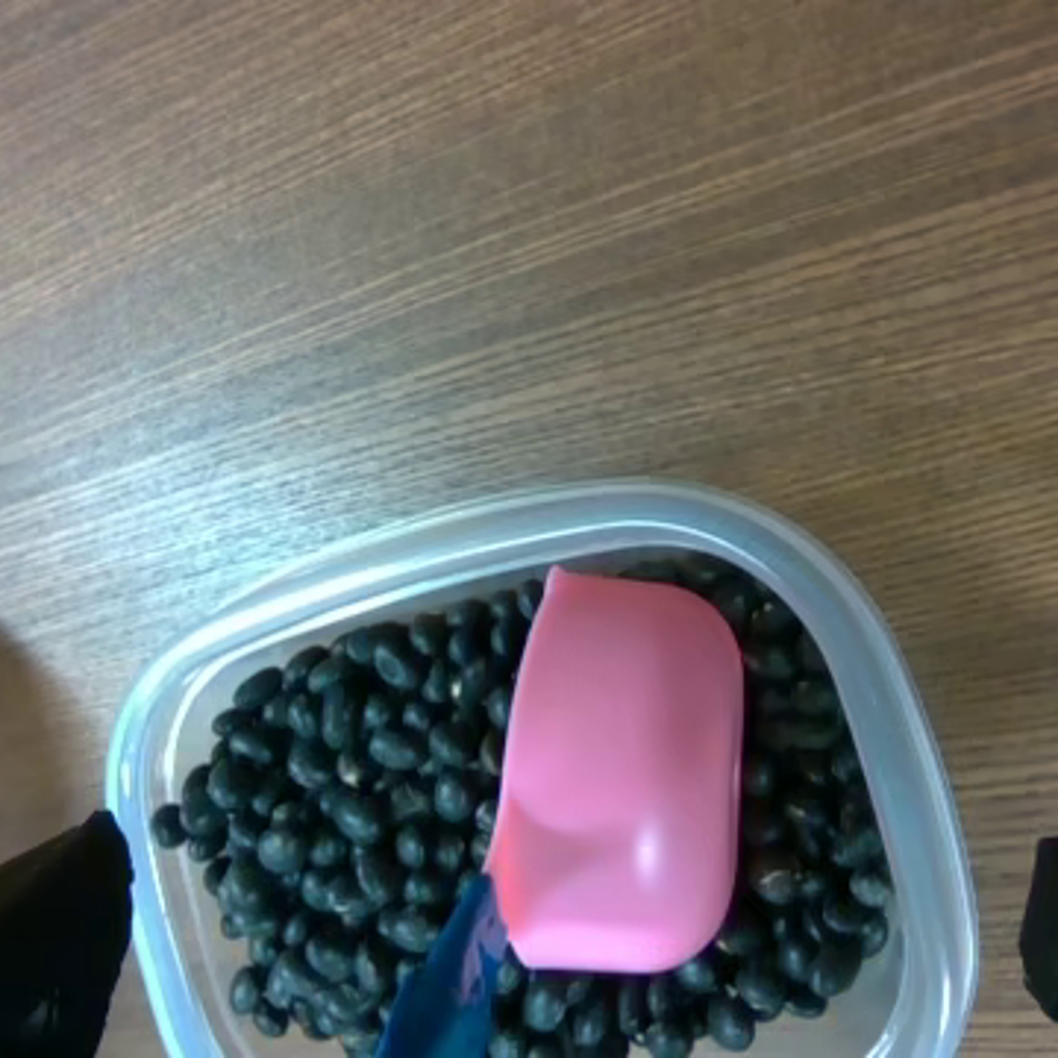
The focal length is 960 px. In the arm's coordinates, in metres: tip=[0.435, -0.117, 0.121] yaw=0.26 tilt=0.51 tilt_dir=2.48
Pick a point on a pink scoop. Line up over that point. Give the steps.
Pink scoop: pixel (618, 797)
Spot straight below the gripper: (735, 710)
Gap right in the picture ≈ -0.015 m
Gap up in the picture ≈ -0.011 m
Picture right, in the arm's axes = (cos(yaw), sin(yaw)) = (cos(0.26), sin(0.26)) = (0.966, 0.257)
Picture up, in the arm's axes = (-sin(yaw), cos(yaw)) = (-0.257, 0.966)
Move = gap right × picture right + gap up × picture up = -0.015 × (0.966, 0.257) + (-0.011) × (-0.257, 0.966) = (-0.012, -0.014) m
New position = tip + move = (0.435, -0.117) + (-0.012, -0.014) = (0.423, -0.131) m
Length of the move = √((-0.012)² + (-0.014)²) = 0.018 m
Lined up before moving (within 0.02 m)? 0.018 < 0.02, so yes
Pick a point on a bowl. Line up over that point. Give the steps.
Bowl: pixel (592, 527)
Spot straight below the gripper: (735, 710)
Gap right in the picture ≈ -0.021 m
Gap up in the picture ≈ 0.033 m
Picture right, in the arm's axes = (cos(yaw), sin(yaw)) = (cos(0.26), sin(0.26)) = (0.966, 0.257)
Picture up, in the arm's axes = (-sin(yaw), cos(yaw)) = (-0.257, 0.966)
Move = gap right × picture right + gap up × picture up = -0.021 × (0.966, 0.257) + 0.033 × (-0.257, 0.966) = (-0.029, 0.026) m
New position = tip + move = (0.435, -0.117) + (-0.029, 0.026) = (0.406, -0.091) m
Length of the move = √((-0.029)² + 0.026²) = 0.039 m
Lined up before moving (within 0.02 m)? 0.039 ≥ 0.02, so no
